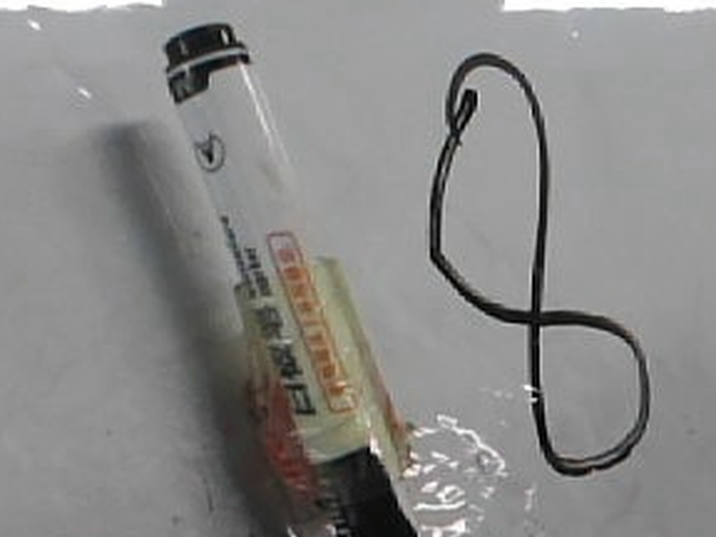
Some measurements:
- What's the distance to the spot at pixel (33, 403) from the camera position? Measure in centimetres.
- About 21.0 centimetres.
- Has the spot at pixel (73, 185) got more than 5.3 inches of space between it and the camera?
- Yes.
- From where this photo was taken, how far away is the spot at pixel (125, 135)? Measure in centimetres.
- About 23.4 centimetres.
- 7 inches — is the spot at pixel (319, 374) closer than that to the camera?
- No.
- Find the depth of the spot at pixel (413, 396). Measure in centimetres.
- About 26.1 centimetres.
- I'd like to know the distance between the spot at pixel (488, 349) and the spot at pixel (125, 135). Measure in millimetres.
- About 96 millimetres.
